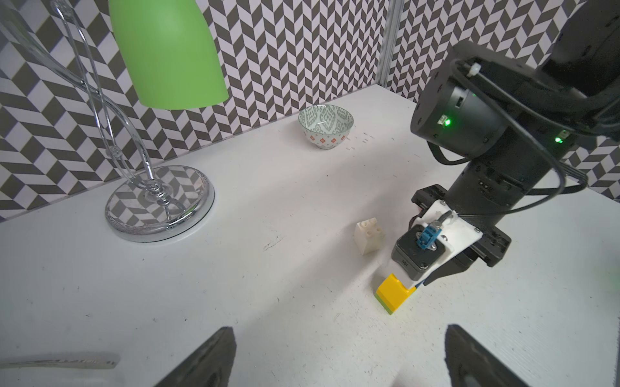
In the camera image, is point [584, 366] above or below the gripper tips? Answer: below
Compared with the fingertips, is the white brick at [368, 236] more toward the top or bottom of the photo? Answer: top
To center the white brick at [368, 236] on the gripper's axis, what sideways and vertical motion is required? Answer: 59 mm to the right; 82 mm down
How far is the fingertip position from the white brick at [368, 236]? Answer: approx. 212 mm
